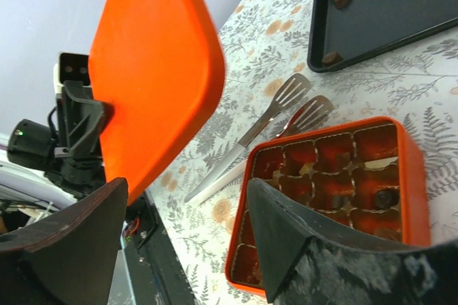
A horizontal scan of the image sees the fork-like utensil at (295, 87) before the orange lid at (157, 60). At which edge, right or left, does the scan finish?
left
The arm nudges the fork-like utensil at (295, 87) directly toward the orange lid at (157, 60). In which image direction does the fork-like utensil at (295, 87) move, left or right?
left
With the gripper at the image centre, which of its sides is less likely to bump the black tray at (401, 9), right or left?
left
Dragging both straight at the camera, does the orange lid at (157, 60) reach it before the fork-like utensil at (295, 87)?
yes
